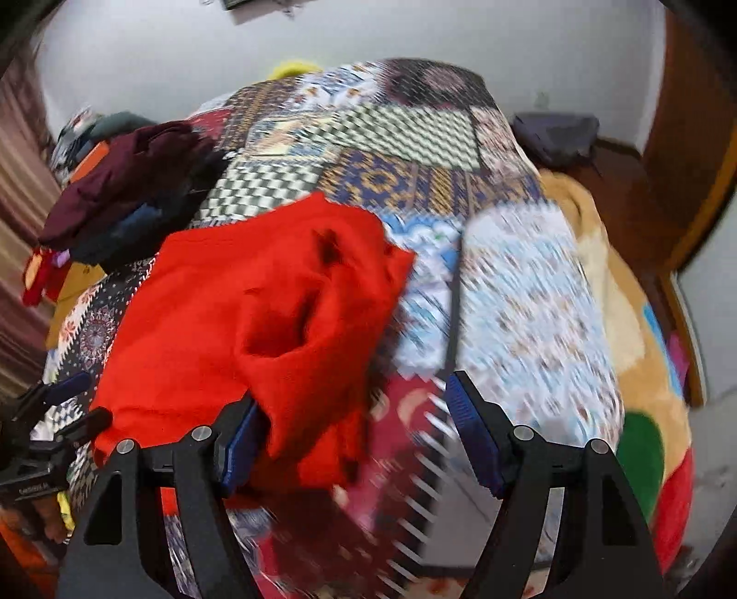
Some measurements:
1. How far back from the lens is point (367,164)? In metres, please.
0.337 m.
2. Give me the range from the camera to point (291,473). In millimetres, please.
98 mm.
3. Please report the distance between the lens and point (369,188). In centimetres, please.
31.9 cm.
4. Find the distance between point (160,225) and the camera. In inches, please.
12.2 in.
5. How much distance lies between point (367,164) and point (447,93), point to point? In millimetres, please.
328 mm.
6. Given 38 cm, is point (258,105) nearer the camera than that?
No.
